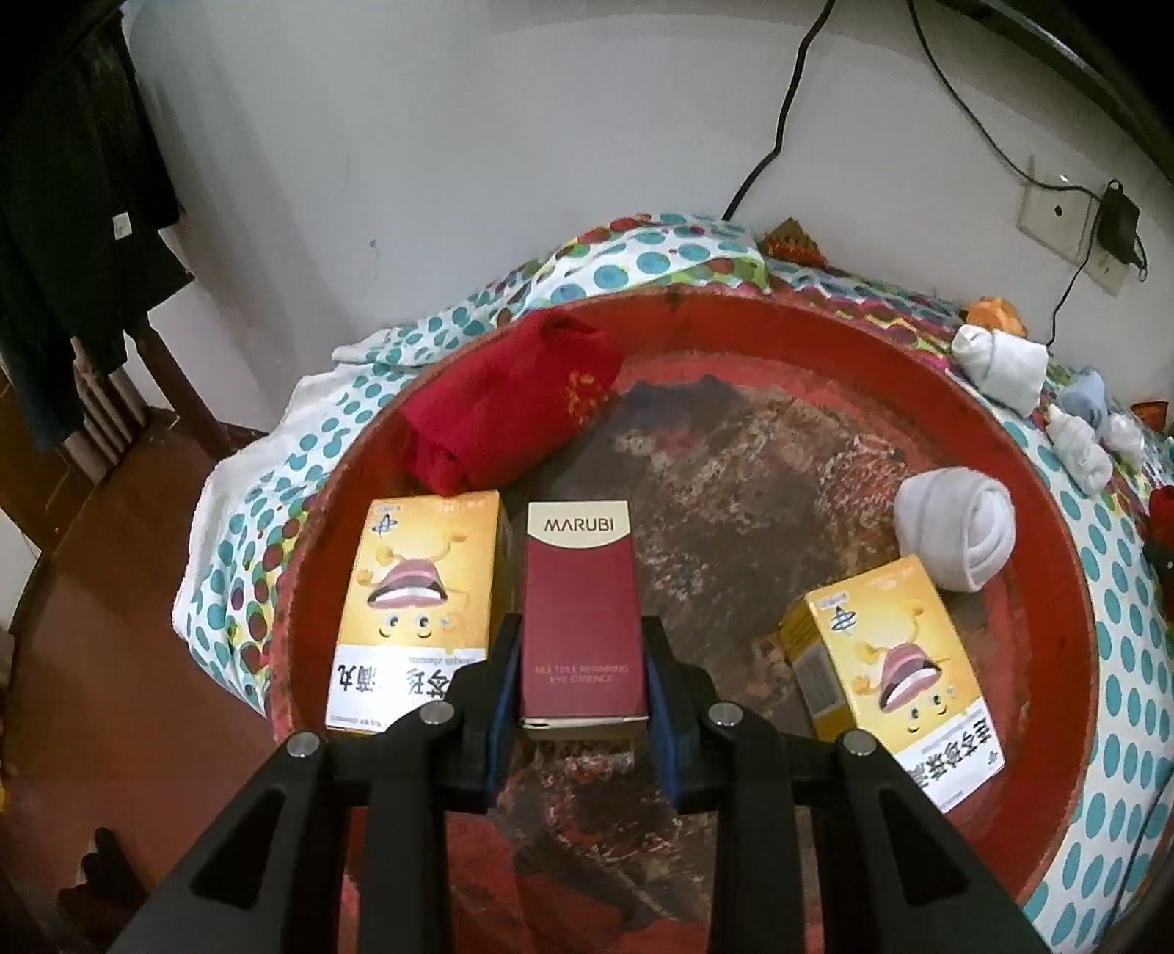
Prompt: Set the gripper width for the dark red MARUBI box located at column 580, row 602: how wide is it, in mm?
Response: The dark red MARUBI box located at column 580, row 602: about 28 millimeters.

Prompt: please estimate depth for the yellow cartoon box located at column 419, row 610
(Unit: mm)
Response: It's roughly 129 millimeters from the lens.

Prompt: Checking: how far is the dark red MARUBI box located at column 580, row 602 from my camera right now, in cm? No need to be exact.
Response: The depth is 10 centimeters.

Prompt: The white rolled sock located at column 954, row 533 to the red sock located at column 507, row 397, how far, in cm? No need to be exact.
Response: roughly 17 centimeters

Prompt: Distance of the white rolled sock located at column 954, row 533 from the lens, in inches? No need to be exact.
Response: Depth: 5 inches.

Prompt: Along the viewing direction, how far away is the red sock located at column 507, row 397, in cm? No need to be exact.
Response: About 16 centimeters.

